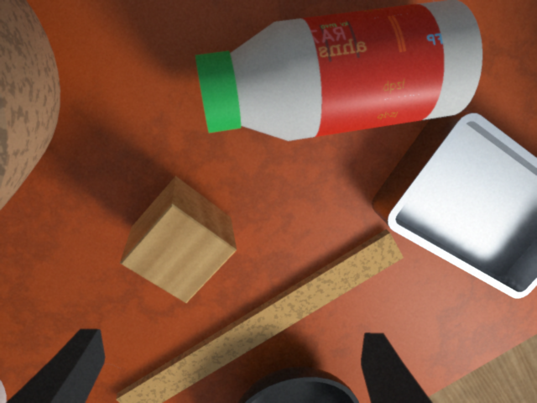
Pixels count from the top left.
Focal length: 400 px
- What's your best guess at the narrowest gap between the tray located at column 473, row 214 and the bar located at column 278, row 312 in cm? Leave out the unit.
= 0.5
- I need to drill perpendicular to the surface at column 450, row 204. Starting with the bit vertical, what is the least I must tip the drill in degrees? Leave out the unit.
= 0
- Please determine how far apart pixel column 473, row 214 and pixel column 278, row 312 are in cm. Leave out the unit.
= 12.4
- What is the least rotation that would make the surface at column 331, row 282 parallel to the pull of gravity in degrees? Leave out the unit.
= 90
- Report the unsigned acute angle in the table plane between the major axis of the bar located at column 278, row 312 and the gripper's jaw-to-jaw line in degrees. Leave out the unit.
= 32
